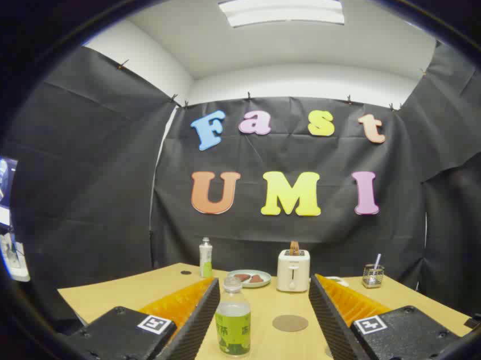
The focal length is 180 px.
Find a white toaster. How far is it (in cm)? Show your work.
Location: (293, 270)
Opposite edges: (277, 270), (309, 271)
Size in the image = √((309 − 277)² + (271 − 270)²) = 32 px
Actual size ≈ 11.4 cm
Distance = focal length × actual size ÷ size in the image = 180 × 11.4 ÷ 32 = 64.1 cm
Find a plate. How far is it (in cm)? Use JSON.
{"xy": [250, 278], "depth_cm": 75.3}
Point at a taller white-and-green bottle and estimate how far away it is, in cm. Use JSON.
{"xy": [205, 257], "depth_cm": 73.0}
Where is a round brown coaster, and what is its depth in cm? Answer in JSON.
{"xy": [290, 323], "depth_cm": 37.2}
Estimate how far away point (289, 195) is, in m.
1.001
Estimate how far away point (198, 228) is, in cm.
98.3
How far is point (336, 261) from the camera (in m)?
0.903
